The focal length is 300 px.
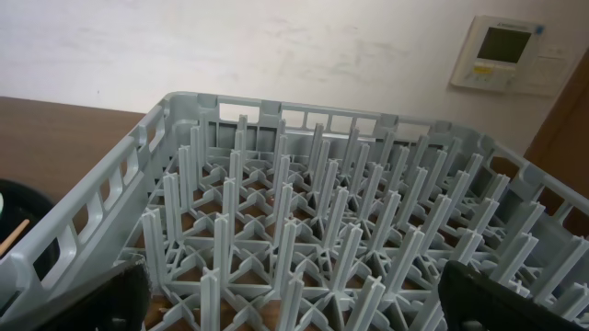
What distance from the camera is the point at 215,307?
7.61 inches

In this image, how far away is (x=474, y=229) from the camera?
0.38 m

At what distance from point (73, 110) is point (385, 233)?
60.4 cm

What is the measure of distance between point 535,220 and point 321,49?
41.9 cm

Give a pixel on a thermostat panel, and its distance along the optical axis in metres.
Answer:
(505, 53), 0.566 metres

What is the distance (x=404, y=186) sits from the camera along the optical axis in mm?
441

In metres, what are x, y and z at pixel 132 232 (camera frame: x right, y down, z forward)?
(-0.160, 0.068, 0.297)

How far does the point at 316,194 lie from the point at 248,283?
162 millimetres

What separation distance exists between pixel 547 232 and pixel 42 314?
46.7cm

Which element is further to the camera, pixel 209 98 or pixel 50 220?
pixel 209 98

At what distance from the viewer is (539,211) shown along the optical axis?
0.35 meters

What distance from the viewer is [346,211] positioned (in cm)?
39.6

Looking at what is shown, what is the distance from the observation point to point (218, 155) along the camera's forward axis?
474 mm

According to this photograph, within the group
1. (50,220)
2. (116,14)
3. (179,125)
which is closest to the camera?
(50,220)

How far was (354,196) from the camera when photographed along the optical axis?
416mm

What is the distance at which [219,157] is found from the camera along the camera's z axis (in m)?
0.46

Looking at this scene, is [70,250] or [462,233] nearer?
[70,250]

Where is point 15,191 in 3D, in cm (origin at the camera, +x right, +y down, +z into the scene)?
(-31.2, 3.1, 33.4)
